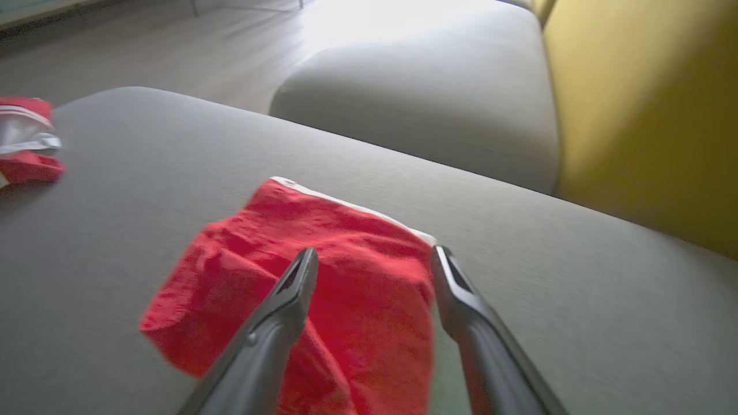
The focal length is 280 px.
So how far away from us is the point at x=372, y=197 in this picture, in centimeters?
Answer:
30.0 cm
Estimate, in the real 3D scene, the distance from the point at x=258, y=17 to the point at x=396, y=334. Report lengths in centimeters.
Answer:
316.7 cm
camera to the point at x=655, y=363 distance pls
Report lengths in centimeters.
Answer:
18.6 cm
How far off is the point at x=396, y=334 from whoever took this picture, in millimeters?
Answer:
165 mm
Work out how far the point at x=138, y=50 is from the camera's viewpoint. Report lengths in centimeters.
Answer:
200.6 cm
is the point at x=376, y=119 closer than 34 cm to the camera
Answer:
no
